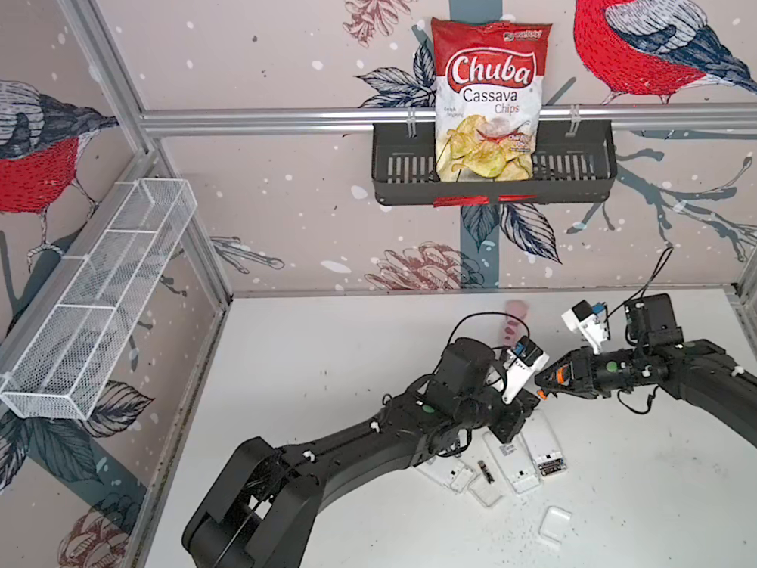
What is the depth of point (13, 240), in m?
0.705
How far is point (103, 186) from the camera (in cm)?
90.1
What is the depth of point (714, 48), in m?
0.894
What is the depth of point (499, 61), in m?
0.836
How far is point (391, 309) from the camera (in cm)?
126.2
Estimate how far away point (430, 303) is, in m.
1.265
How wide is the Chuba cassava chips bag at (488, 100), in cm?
16.9
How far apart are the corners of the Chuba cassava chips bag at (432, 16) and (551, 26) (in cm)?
18.4
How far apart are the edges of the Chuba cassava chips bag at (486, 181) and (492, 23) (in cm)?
23.3
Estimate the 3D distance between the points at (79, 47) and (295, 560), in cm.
84.2
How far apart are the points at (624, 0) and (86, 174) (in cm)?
86.7
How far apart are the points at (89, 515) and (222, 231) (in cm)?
58.6
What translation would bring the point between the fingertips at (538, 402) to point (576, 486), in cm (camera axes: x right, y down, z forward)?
7.6, 15.1, 7.1
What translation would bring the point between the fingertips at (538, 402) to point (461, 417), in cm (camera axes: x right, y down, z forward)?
-12.1, 0.3, -13.9
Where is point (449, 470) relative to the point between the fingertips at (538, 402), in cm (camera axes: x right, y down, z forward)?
-14.0, 12.5, 8.2
